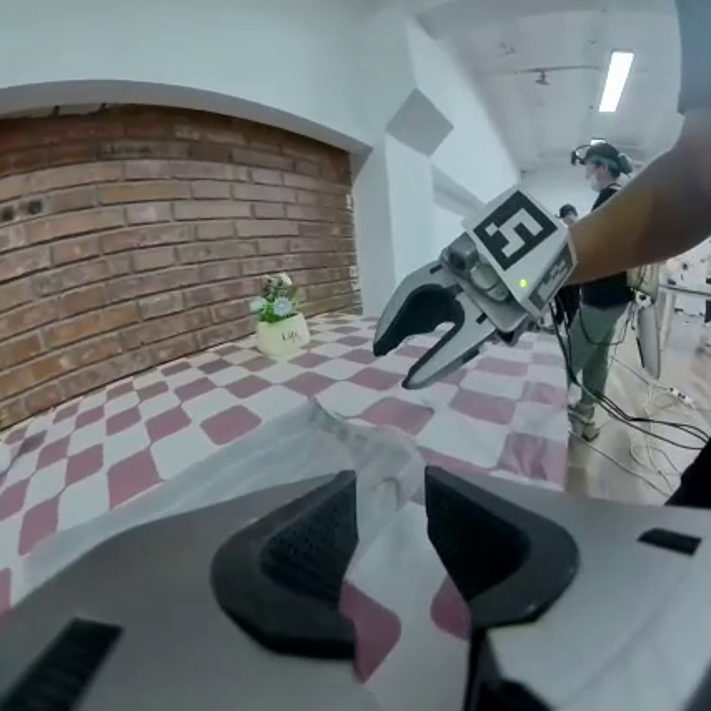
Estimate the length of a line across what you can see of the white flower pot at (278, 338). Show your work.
Physical size ≈ 12.0 cm
Opposite edges: (256, 343), (307, 331)
Size in the image = sqrt((307 - 256)^2 + (343 - 331)^2) = 52 px
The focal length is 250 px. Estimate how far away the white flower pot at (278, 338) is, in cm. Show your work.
Depth = focal length * physical size / size in the image = 250 * 12.0 / 52 = 57.7 cm
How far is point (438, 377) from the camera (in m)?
0.22
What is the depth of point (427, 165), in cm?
111.7
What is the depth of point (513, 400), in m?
0.32
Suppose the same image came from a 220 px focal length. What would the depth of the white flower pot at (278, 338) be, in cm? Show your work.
Depth = focal length * physical size / size in the image = 220 * 12.0 / 52 = 50.8 cm
